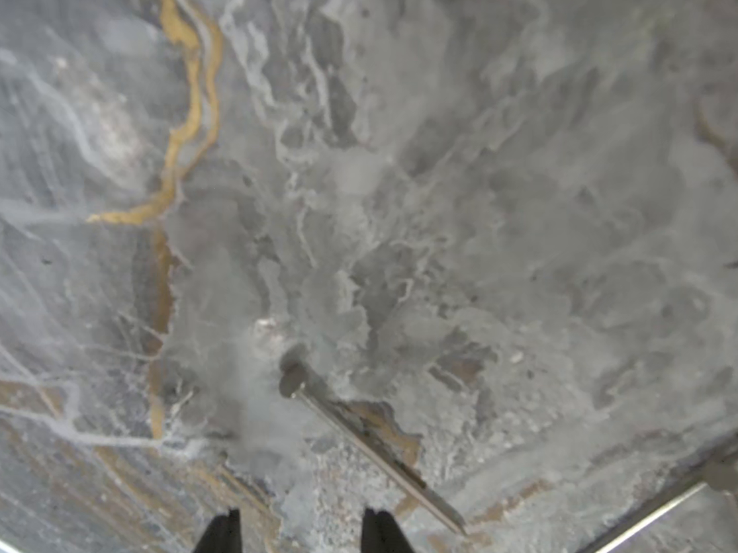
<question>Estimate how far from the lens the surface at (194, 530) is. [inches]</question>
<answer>around 4.5 in</answer>
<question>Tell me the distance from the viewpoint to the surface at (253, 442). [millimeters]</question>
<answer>around 102 mm</answer>
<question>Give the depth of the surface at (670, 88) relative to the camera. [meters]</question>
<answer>around 0.079 m</answer>
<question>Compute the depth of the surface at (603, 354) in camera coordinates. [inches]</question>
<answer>around 4.2 in</answer>
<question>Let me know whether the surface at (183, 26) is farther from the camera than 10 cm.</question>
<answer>no</answer>
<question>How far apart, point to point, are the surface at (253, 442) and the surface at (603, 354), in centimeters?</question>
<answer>around 8.1 cm</answer>
